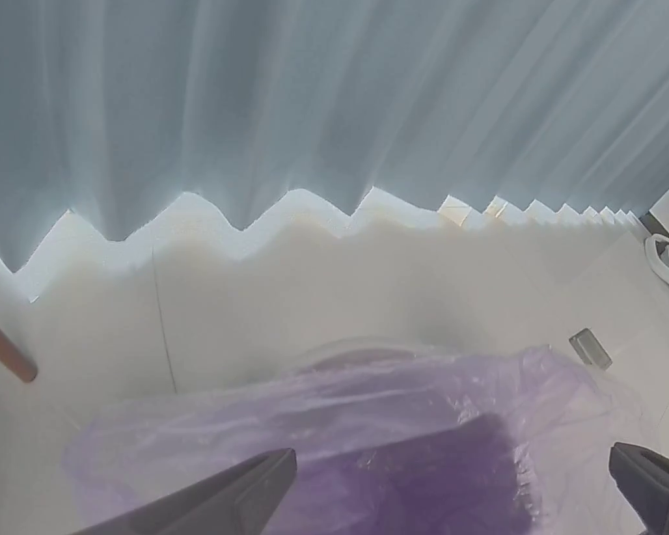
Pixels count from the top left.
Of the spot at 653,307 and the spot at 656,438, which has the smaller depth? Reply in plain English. The spot at 656,438 is closer to the camera.
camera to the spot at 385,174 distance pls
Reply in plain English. Close to 68.8 centimeters.
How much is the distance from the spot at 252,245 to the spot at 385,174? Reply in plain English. It comes to 29.8 centimeters.
